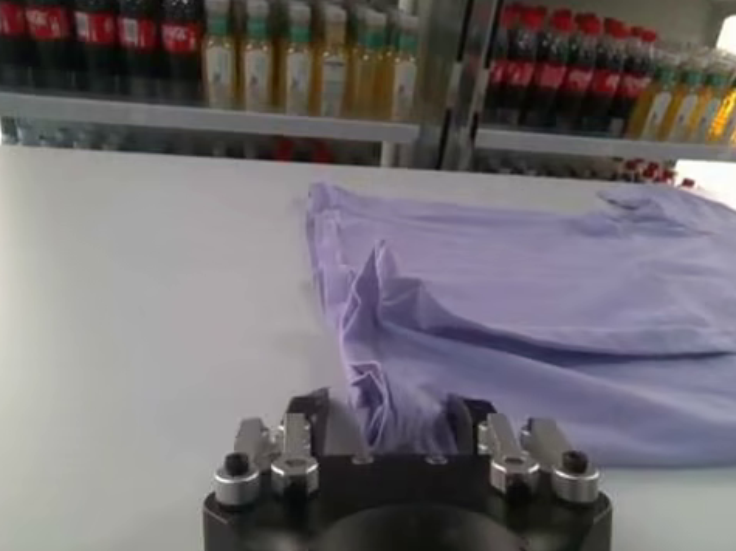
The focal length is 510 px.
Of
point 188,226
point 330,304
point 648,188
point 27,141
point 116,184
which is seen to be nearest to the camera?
point 330,304

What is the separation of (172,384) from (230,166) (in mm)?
301

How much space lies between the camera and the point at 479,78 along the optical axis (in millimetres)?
957

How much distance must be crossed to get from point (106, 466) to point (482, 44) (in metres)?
0.94

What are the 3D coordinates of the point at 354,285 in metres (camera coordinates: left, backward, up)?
(0.008, -0.300, -0.006)

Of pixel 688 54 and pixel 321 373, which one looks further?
pixel 688 54

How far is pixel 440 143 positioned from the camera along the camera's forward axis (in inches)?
40.24

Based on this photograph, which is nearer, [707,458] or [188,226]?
[707,458]

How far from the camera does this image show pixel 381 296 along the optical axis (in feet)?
0.96

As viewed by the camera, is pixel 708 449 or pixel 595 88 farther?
pixel 595 88

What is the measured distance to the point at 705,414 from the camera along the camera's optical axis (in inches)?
9.87

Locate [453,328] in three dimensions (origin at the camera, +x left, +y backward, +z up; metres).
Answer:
(-0.048, -0.288, -0.030)

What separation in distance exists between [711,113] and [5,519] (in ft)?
4.95

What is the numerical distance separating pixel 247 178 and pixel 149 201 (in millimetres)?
98

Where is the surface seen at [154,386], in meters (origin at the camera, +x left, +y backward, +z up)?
(0.099, -0.232, -0.051)

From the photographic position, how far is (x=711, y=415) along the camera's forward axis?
25.0 cm

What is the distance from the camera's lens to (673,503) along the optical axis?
0.711 ft

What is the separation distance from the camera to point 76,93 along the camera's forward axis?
0.93 meters

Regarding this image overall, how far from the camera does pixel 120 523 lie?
6.84 inches

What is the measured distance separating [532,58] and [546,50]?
0.04 m

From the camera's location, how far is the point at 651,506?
213 mm

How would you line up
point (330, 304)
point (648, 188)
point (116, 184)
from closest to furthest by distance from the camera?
point (330, 304)
point (116, 184)
point (648, 188)

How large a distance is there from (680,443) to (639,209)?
0.35 m
